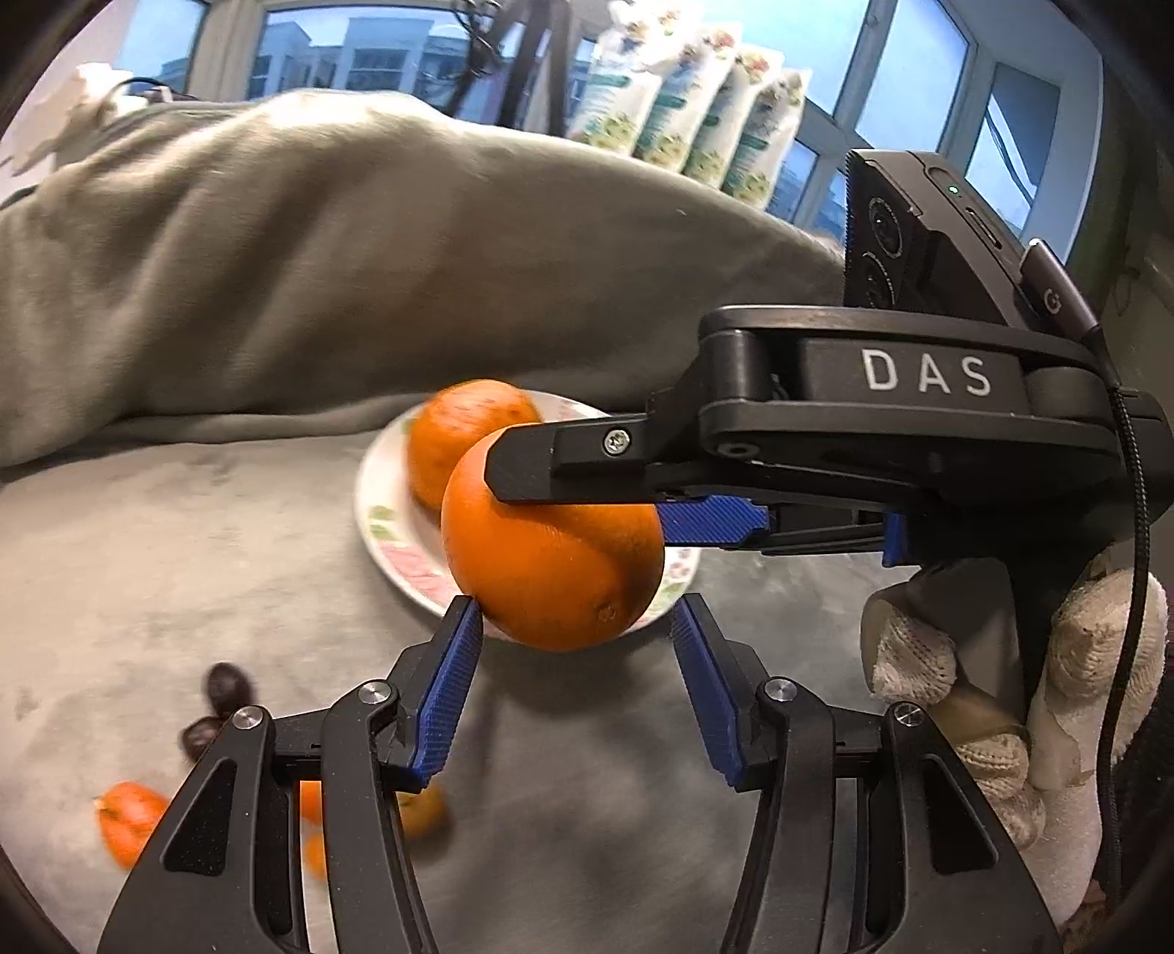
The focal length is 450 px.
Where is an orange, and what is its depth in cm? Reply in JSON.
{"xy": [564, 577], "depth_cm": 10.9}
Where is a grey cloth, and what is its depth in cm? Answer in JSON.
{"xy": [291, 266], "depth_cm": 19.1}
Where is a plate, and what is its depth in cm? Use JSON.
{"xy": [401, 534], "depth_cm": 19.9}
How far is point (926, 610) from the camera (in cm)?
7.7
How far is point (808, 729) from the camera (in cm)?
6.3
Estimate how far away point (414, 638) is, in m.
0.185
